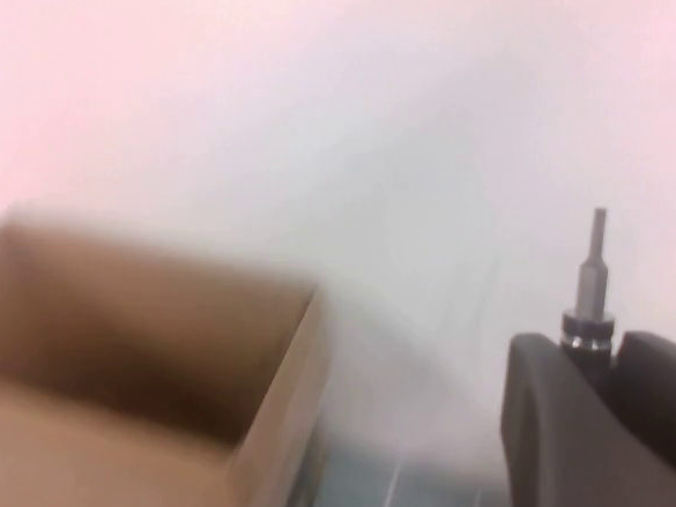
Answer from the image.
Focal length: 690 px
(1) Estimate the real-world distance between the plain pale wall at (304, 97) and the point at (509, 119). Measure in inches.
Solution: 4.4
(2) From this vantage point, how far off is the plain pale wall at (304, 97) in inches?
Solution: 15.4
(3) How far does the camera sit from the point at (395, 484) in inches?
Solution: 20.6
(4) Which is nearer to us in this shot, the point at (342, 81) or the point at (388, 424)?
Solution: point at (342, 81)
